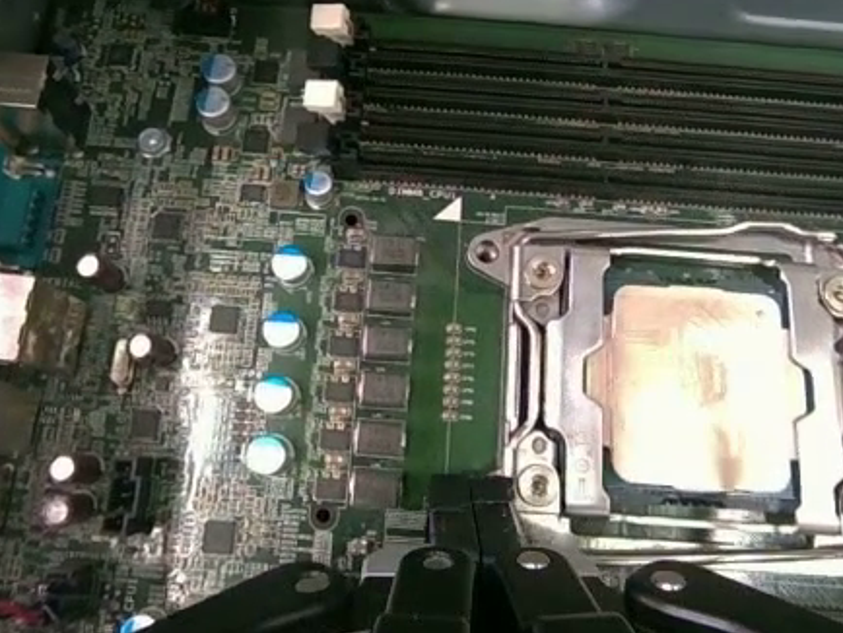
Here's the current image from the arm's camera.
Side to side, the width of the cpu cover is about 4.9cm.
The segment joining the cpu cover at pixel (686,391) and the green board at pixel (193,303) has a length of 11.1cm.
